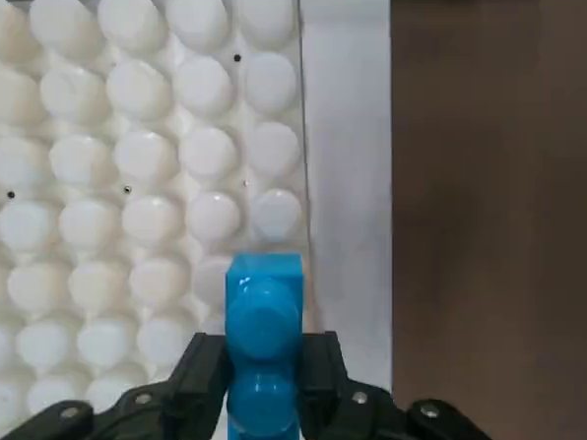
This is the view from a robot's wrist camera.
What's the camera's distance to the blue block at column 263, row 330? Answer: Approximately 4.6 in.
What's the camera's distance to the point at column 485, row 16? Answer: Approximately 8.0 in.
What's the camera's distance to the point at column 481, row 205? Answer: Approximately 8.5 in.
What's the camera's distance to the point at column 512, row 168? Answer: Approximately 8.4 in.
